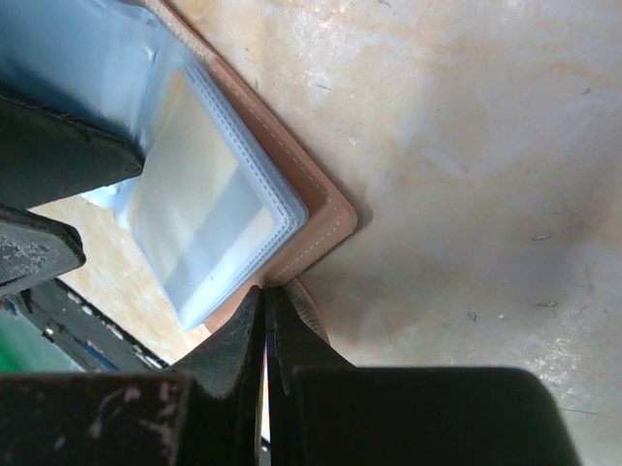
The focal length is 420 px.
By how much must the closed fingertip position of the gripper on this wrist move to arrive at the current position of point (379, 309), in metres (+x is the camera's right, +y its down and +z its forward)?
(0.036, 0.001, -0.021)

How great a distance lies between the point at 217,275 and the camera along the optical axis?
136mm

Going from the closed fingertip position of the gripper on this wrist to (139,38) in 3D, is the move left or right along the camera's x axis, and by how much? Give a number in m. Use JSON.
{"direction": "left", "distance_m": 0.034}

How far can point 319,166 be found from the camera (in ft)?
0.364

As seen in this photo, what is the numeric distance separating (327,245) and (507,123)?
56 millimetres

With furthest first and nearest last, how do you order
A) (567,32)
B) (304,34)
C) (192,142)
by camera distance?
(192,142), (304,34), (567,32)

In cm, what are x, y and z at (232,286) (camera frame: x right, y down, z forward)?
(-2.5, 1.7, 13.4)

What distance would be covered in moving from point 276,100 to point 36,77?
0.301 feet

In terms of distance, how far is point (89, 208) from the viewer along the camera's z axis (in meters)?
0.204

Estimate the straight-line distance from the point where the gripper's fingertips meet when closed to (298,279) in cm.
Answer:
1.6

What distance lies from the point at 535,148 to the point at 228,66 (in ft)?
0.246

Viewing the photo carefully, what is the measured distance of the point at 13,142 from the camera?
0.467 ft

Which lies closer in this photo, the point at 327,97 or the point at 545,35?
the point at 545,35

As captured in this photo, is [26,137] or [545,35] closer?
[545,35]

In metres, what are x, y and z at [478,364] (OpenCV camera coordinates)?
(0.045, 0.036, 0.117)

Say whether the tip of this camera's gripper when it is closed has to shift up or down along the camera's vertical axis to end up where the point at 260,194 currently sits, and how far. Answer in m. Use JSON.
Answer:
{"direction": "up", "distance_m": 0.031}

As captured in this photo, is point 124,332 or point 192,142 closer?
point 192,142

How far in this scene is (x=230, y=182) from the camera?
0.379 feet

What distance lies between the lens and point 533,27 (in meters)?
0.072

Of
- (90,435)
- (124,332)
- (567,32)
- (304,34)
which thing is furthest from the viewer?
(124,332)

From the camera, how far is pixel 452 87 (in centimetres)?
8.4

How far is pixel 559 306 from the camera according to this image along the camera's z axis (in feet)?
0.312

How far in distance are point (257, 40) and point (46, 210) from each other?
198mm

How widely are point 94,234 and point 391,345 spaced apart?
0.552 feet

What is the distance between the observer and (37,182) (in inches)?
6.00

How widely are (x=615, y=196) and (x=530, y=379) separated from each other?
0.059 m

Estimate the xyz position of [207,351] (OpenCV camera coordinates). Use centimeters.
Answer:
(-2.2, 2.5, 8.5)
